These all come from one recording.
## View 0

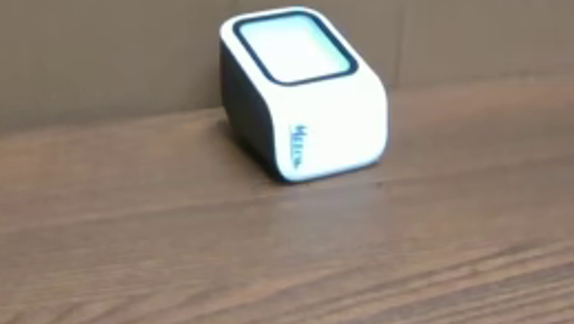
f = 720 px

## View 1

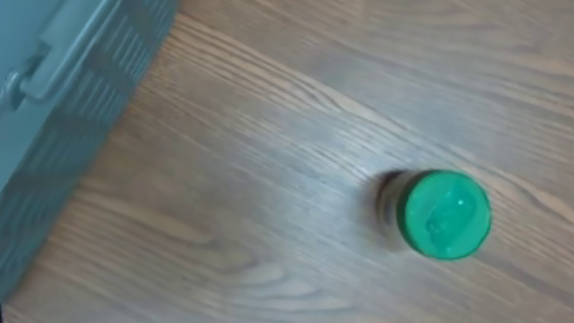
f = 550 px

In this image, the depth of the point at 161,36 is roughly 42.3cm.
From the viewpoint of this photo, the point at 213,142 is 47.0cm away.
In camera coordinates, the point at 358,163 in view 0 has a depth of 53.3cm.
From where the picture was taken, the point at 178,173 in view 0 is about 52.6cm away.
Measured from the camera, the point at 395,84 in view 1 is 48.4cm away.
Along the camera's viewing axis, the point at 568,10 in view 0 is 70.1cm out.
